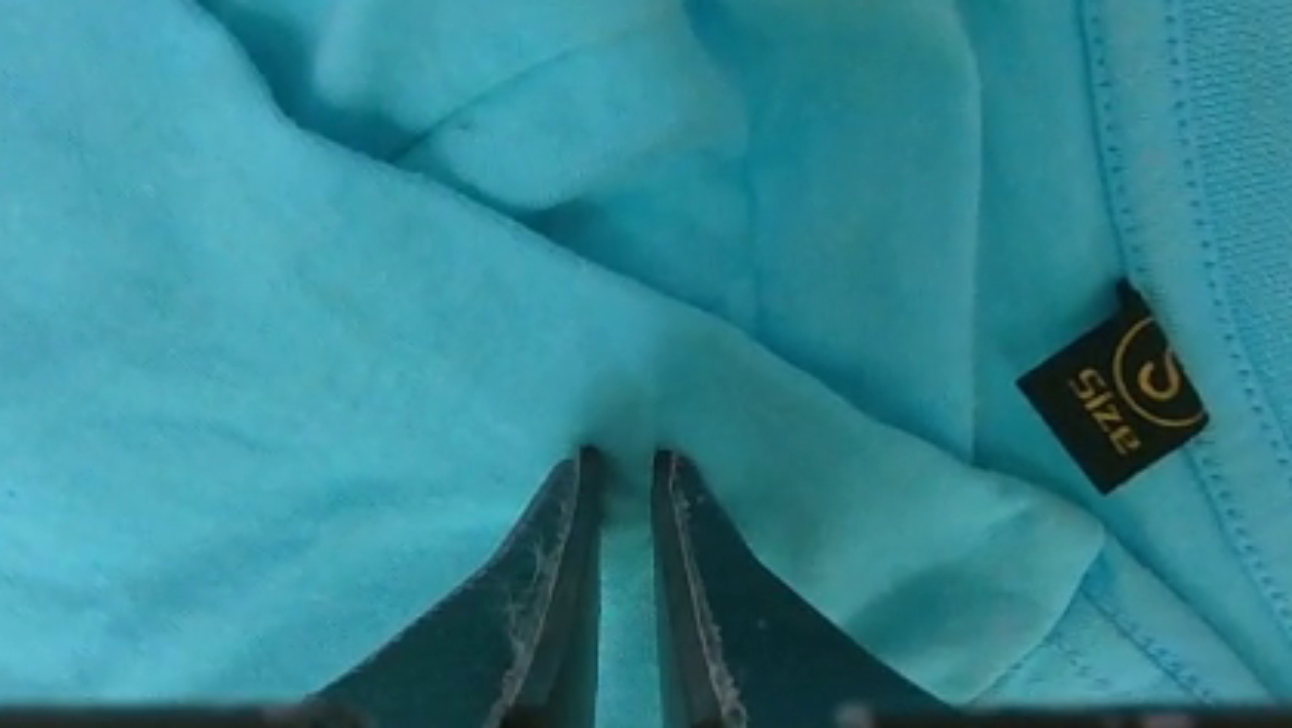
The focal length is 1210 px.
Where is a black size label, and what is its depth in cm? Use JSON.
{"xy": [1117, 396], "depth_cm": 13.7}
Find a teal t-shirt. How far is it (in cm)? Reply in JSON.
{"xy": [618, 13], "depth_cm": 13.1}
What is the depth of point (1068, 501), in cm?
14.1
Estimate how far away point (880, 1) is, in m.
0.130
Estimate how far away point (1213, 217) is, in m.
0.131
